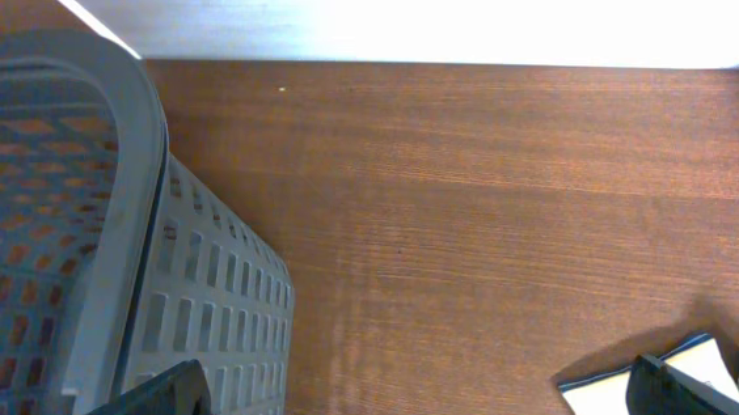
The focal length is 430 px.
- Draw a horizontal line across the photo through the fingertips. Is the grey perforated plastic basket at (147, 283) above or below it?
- In the photo, the grey perforated plastic basket at (147, 283) is above the fingertips.
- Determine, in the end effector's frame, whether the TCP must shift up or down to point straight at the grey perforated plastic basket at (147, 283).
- Move down.
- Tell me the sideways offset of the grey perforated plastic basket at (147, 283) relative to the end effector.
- Estimate: 0.117 metres left.
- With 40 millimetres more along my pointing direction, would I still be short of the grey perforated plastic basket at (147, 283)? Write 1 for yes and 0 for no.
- 1
